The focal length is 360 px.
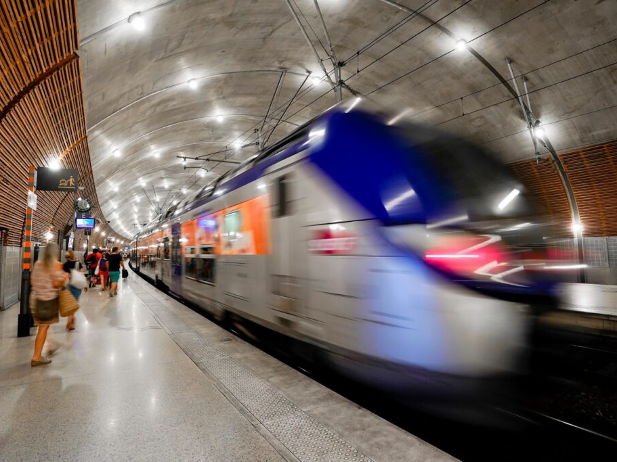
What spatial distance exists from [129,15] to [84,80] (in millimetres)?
2470

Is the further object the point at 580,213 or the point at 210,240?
the point at 580,213

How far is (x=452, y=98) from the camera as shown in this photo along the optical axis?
1373 cm

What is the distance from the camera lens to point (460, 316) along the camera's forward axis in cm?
266

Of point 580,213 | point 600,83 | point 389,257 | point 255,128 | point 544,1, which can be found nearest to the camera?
point 389,257

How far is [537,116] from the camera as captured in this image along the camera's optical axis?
510 inches

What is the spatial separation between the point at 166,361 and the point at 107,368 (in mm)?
640

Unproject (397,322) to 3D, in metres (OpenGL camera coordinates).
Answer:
(0.74, -0.76, -2.91)

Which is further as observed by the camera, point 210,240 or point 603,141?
point 603,141

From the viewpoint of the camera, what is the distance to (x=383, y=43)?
11901 millimetres

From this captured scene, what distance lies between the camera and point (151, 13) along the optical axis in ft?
29.3

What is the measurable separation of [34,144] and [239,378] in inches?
335

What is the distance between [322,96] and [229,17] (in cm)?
611

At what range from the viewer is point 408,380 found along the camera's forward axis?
2946 mm

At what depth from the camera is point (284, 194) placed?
449 centimetres

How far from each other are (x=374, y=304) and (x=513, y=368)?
3.82 ft

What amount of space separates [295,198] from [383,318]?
1822 mm

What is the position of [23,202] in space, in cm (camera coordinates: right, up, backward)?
(-749, 75, -965)

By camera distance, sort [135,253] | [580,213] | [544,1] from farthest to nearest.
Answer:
[135,253] → [580,213] → [544,1]

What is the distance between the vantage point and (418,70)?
12.9m

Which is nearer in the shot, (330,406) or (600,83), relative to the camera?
(330,406)

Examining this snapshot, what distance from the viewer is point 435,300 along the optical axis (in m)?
2.72

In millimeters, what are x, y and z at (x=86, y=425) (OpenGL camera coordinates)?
(-1752, -1537, -2880)
